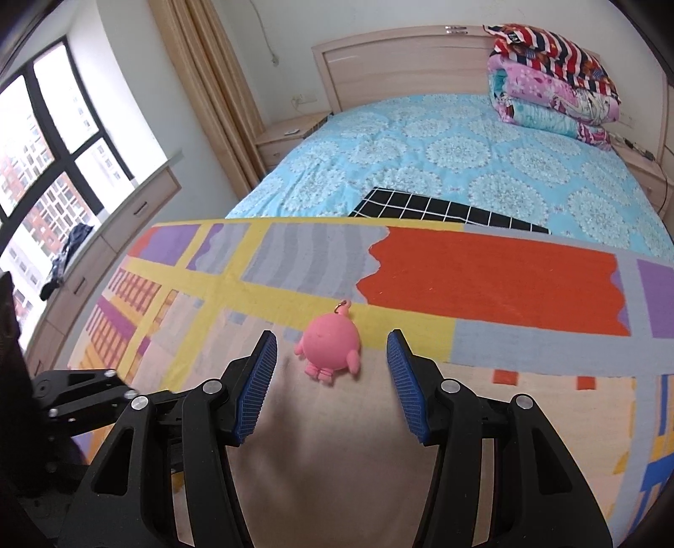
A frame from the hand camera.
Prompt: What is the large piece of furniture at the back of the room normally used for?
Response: Sleeping

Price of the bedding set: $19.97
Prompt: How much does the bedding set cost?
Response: $19.97

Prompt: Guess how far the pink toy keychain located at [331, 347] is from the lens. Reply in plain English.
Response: Looks like 11.9cm.

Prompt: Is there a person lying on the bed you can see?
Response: No, nobody is lying on the bed.

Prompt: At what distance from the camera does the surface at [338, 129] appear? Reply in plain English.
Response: That's 116.5cm.

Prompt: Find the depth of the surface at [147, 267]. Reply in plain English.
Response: 27.3cm from the camera.

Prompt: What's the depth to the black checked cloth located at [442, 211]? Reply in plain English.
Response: The black checked cloth located at [442, 211] sits about 53.9cm away.

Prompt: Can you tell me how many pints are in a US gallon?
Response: 8 pints

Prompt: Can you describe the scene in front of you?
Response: I'm in a bedroom, with my black gripper open around a small pink toy on a colorful patterned surface. Behind it is a bed with a light blue patterned cover and a stack of folded bedding. A window and a tan curtain are on the left.

